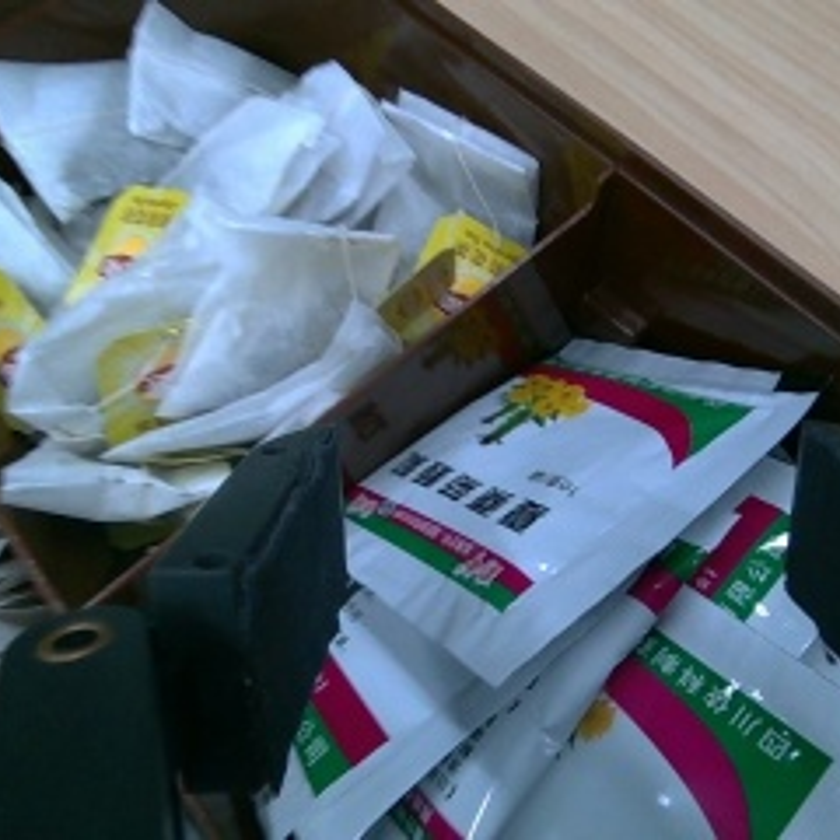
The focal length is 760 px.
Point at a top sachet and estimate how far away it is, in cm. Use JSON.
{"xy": [558, 502], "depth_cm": 13.7}
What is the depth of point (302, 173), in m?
0.157
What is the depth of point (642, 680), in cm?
12.3
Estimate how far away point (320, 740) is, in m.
0.121
